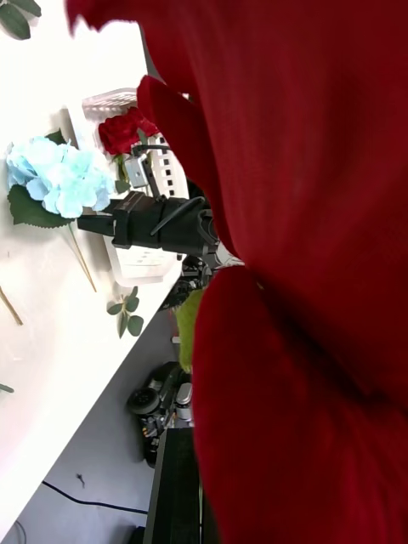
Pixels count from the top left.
- the surface at (77, 488) distance to camera: 166 centimeters
- more remote of the surface at (31, 130) and the surface at (99, 165): the surface at (99, 165)
- measured distance the surface at (27, 191) to the surface at (111, 444): 192 centimeters
- estimated depth of the surface at (111, 444): 196 centimeters
- the surface at (74, 439) depth value: 166 centimeters
- depth to the surface at (27, 191): 44 centimeters
- range to the surface at (134, 359): 227 centimeters
- Euclidean distance the surface at (31, 130) to the surface at (134, 359): 196 centimeters
